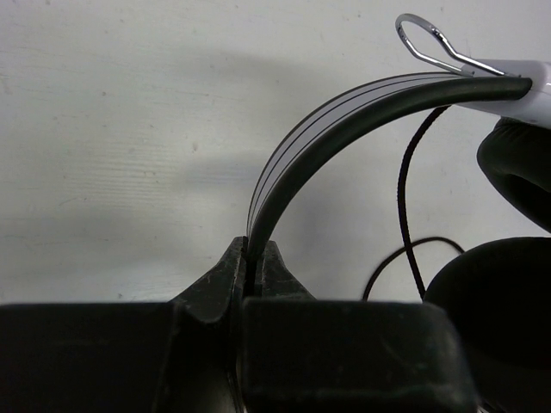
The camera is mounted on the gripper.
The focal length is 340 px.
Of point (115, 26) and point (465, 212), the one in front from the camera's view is point (115, 26).
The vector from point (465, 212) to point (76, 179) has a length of 0.39 metres.
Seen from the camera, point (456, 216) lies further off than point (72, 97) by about 0.16 metres.
